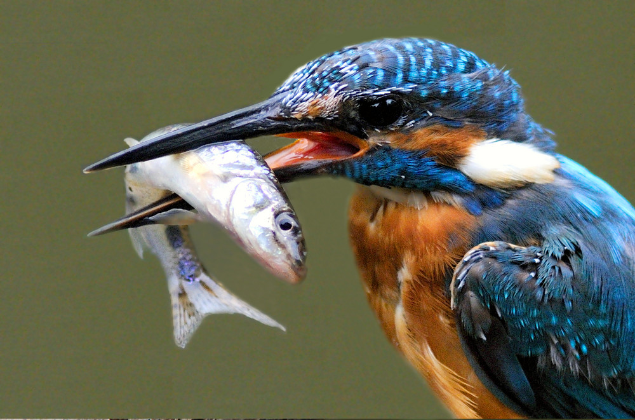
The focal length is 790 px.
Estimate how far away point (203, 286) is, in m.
0.15
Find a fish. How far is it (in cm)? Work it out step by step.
Position in the image: (218, 202)
Endpoints: (133, 139), (283, 330)
Span in the image = sqrt((283 - 133)^2 + (330 - 139)^2) = 243 px
Actual span ≈ 4.1 cm
Depth = focal length * actual span / span in the image = 790 * 4.1 / 243 = 13.3 cm
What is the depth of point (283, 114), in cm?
12.7
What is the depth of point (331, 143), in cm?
13.2
